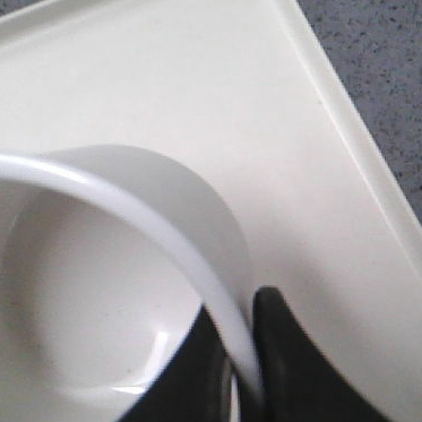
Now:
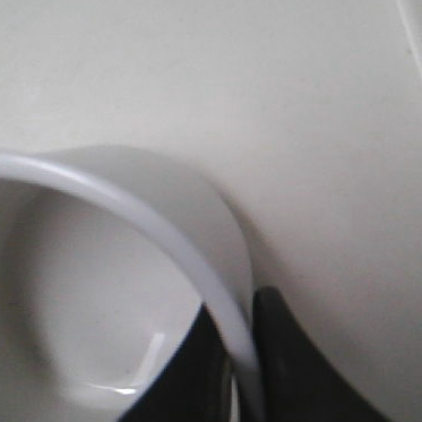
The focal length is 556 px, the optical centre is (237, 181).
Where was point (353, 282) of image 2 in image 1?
[307, 269]
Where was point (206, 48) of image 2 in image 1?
[178, 121]
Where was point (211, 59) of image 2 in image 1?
[182, 128]
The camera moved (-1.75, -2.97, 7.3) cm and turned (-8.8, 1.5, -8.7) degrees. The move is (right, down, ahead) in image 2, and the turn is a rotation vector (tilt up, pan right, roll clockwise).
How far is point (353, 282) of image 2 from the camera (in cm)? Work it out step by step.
Same point in image 1: (307, 269)
Lens distortion: small
Without the rotation = (307, 269) rotated by (8.8, -1.5, 8.7) degrees = (284, 191)
Shift in y = 191 - 282 = -91 px
Pixels from centre = 191 - 181 = 10 px
Depth = (focal length * move down - pixels from centre * move ahead) / shift = (556 * (-2.97) - 10 * 7.3) / (-91) = (-1651.32 - 73) / (-91) = -1724.32 / (-91) = 18.9 cm
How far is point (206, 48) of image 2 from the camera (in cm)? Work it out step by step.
Same point in image 1: (178, 121)
Lens distortion: small
Without the rotation = (178, 121) rotated by (8.8, -1.5, 8.7) degrees = (178, 23)
Shift in x = 178 - 206 = -28 px
Pixels from centre = 178 - 237 = -59 px
Depth = (focal length * move right - pixels from centre * move ahead) / shift = (556 * (-1.75) - (-59) * 7.3) / (-28) = (-973 - (-430.7)) / (-28) = -542.3 / (-28) = 19.4 cm
